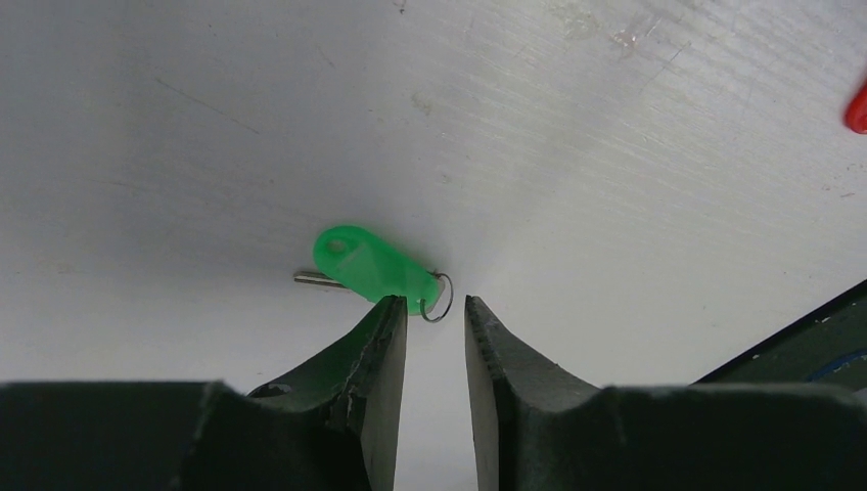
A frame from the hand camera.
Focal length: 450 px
Query: For the green tag, what's the left/right correction for the gripper?
Result: 1.0 inches left
Query: How far must the jaws travel forward to reach the level of the green tag?
Result: about 0.3 inches
